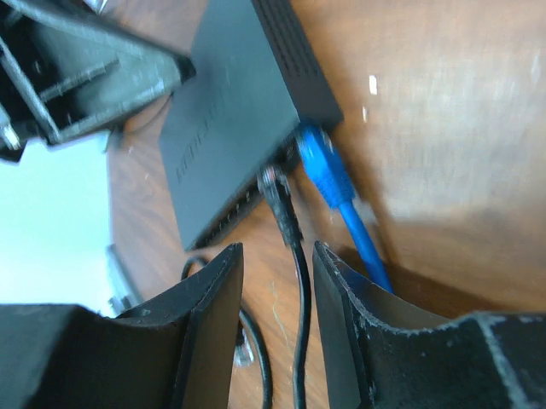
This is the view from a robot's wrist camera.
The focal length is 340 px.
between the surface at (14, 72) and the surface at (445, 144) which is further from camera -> The surface at (14, 72)
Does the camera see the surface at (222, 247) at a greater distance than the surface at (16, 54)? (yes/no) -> Yes
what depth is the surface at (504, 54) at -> 3.6 in
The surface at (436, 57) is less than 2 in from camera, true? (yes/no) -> No
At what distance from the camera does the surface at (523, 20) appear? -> 3.4 in
